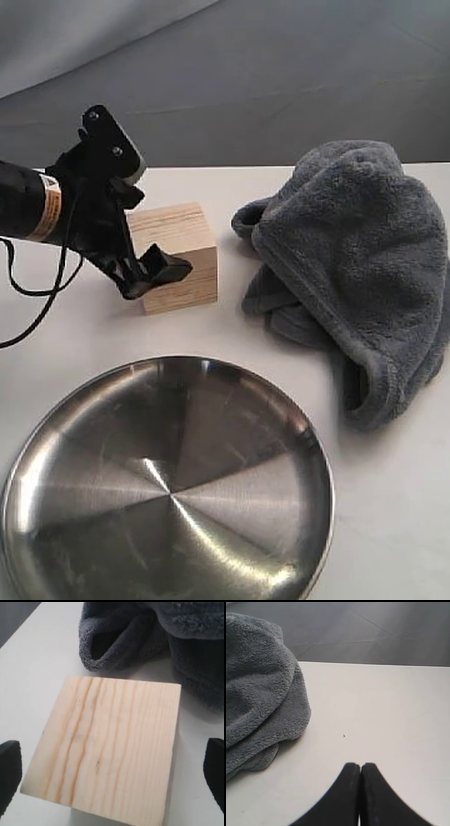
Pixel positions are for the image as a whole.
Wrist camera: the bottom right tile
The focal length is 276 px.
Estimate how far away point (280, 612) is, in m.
1.002
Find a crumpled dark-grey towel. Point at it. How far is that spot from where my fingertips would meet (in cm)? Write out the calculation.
Where the fingertips would meet: pixel (360, 797), depth ≈ 12.0 cm
Crumpled dark-grey towel: pixel (233, 702), depth ≈ 34.2 cm
Forward = object depth − fingertip depth = 34.2 − 12.0 = 22.2 cm
Right of the fingertips ≈ -15.3 cm
Down from the fingertips ≈ -5.5 cm
Distance = √(forward² + right² + down²) = √(22.2² + (-15.3)² + (-5.5)²) = 27.5 cm
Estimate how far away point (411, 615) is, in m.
1.058
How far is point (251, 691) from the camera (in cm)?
34.2
